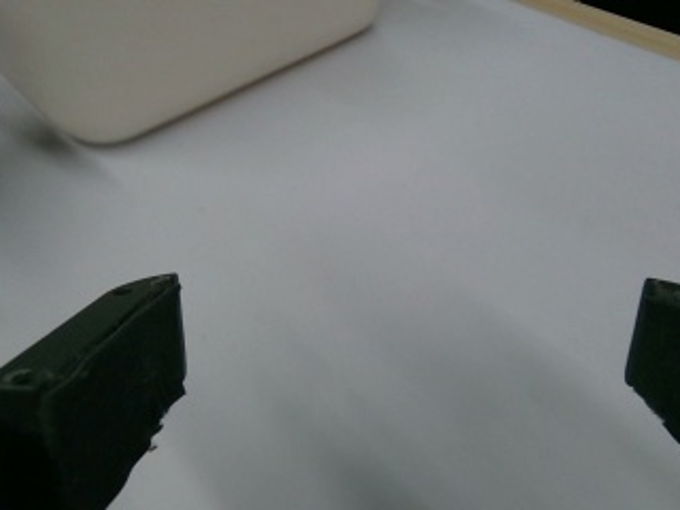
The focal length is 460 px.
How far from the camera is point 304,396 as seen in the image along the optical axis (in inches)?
6.83

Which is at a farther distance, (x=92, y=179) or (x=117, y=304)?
(x=92, y=179)

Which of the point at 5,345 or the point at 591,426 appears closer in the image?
the point at 591,426

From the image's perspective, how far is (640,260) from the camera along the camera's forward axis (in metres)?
0.21

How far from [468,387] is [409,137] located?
0.504ft

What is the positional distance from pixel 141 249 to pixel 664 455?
22.8cm

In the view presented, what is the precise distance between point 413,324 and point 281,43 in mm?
201

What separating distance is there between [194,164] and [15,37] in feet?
0.30

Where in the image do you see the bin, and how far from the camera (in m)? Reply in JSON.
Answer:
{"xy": [164, 54], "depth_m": 0.244}

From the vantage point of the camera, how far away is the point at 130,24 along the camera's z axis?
225 mm

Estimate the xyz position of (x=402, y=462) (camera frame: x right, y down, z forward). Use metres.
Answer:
(0.022, 0.071, 0.157)

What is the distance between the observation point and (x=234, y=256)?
217mm

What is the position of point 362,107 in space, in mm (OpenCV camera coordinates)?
(14, -93, 290)

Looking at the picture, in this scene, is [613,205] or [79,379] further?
[613,205]

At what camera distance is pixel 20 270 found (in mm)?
215

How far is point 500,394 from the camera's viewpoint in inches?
6.72

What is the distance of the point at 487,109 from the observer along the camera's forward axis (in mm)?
285

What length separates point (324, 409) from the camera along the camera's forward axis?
17.0cm
